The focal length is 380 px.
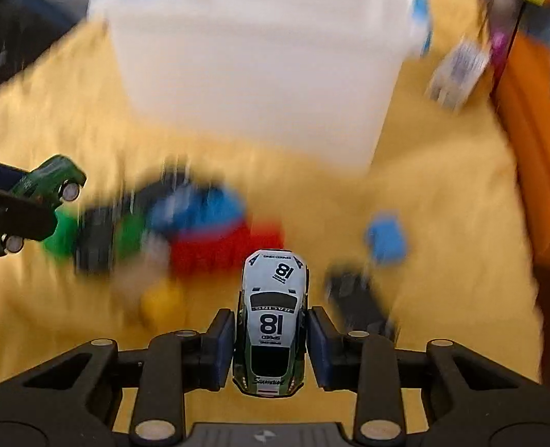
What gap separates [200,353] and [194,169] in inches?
9.26

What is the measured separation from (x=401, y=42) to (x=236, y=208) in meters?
0.155

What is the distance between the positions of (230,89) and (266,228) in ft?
0.400

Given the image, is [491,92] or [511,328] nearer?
[511,328]

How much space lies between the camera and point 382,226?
0.263 metres

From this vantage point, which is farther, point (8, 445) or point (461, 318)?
point (461, 318)

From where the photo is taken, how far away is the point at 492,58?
451 millimetres

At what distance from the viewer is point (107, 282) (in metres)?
0.246

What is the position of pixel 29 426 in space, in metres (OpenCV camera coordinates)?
(-0.042, 0.035, 0.049)

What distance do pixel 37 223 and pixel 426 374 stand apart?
16.1cm

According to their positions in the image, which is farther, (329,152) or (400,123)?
(400,123)

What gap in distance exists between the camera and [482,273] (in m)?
0.251

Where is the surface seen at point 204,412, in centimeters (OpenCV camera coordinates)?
(-3.9, 10.3, 19.1)

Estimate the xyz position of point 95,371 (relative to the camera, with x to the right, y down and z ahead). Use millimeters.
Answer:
(-39, 32, 72)

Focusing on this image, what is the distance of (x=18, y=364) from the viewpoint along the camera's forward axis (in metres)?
0.196

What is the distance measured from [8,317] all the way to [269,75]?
0.260m

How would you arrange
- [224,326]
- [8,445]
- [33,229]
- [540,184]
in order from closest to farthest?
1. [8,445]
2. [224,326]
3. [33,229]
4. [540,184]

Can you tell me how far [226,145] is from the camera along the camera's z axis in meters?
0.331

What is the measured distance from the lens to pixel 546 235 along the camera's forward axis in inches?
10.76

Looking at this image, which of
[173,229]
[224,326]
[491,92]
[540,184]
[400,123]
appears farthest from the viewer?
[491,92]

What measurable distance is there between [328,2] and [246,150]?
19.0 cm

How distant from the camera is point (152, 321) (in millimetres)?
210

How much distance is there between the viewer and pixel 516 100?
0.390m
